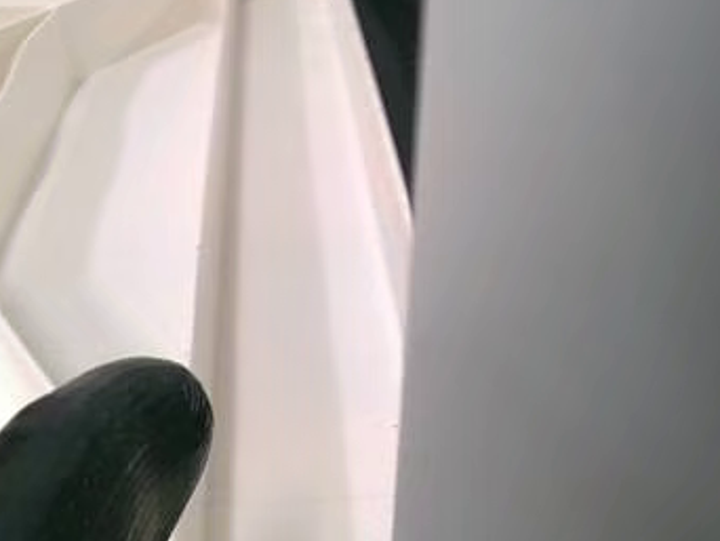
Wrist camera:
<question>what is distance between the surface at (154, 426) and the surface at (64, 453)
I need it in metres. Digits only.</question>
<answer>0.012</answer>
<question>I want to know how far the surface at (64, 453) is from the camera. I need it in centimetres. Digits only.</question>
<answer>6.9</answer>
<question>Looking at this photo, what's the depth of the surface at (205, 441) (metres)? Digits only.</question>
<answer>0.096</answer>
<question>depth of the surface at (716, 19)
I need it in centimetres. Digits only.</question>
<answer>5.0</answer>
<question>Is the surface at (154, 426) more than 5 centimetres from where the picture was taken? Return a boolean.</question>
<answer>true</answer>
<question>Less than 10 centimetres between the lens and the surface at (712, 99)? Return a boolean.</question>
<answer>true</answer>
